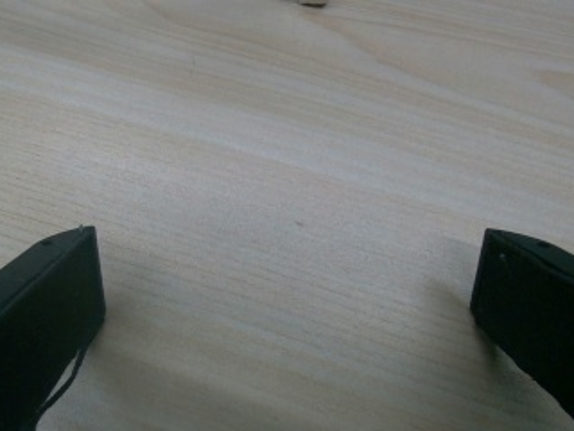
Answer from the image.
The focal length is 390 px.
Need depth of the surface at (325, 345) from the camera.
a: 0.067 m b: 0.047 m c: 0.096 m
c
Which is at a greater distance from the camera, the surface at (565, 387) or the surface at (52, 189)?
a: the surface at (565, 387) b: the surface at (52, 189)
b
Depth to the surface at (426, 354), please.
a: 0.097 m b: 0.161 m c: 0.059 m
a
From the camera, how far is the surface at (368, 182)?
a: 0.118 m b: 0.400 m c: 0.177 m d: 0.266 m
a
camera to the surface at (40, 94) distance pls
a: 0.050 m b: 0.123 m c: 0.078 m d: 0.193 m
b
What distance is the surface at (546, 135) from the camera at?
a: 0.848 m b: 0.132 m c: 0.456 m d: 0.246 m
b
